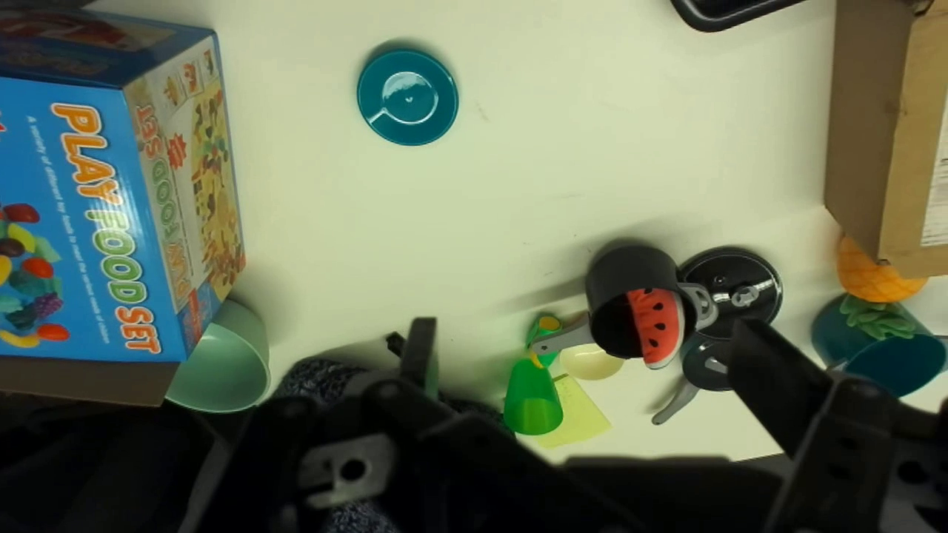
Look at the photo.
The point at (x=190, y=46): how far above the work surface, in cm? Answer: 3.3 centimetres.
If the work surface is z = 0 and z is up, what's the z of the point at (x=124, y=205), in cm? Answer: 14.9 centimetres.
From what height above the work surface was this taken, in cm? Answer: 52.6 centimetres.
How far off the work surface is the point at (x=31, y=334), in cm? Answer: 15.5 centimetres.
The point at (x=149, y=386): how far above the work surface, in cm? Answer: 17.5 centimetres.
